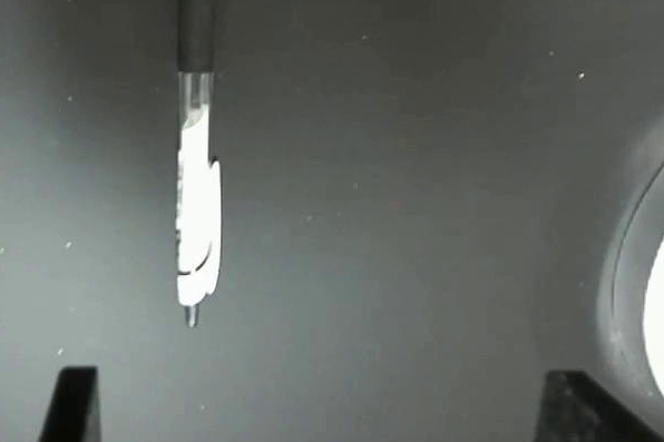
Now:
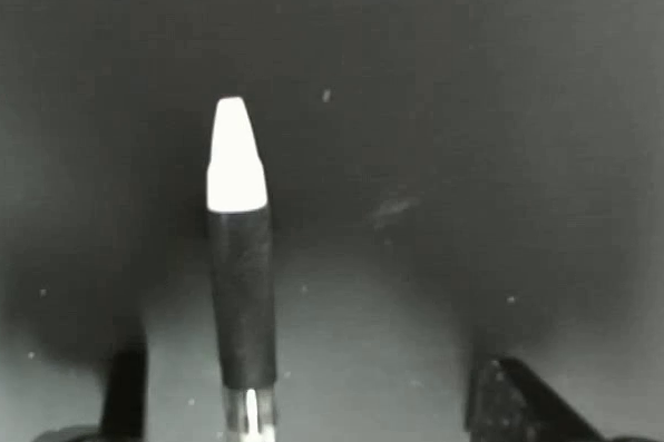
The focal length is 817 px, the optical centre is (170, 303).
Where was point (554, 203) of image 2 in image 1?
out of view
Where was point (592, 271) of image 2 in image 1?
[414, 27]
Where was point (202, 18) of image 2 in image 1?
out of view
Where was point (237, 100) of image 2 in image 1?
out of view
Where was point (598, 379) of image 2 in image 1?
[415, 103]
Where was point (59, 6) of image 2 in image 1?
out of view
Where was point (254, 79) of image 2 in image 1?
out of view
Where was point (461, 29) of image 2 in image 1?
out of view
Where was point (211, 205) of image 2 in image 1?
out of view
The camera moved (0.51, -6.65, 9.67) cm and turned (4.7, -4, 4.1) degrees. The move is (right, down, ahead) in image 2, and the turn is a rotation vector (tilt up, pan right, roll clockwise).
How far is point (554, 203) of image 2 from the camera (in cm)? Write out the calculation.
In image 1: out of view, so can't triangulate
Depth ≈ 16.1 cm
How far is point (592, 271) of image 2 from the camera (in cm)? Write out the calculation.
In image 1: (414, 27)
Lens distortion: small
Corrected for the turn = (414, 27) rotated by (-4.7, 4, -4.1) degrees = (452, 76)
Parallax in y = 76 − 271 = -195 px
Pixels from centre = 76 − 303 = -227 px
Depth = (focal length × move down − pixels from centre × move ahead) ÷ parallax = (817 × (-6.65) − (-227) × 9.67) ÷ (-195) = (-5433.05 − (-2195.09)) ÷ (-195) = -3237.96 ÷ (-195) = 16.6 cm
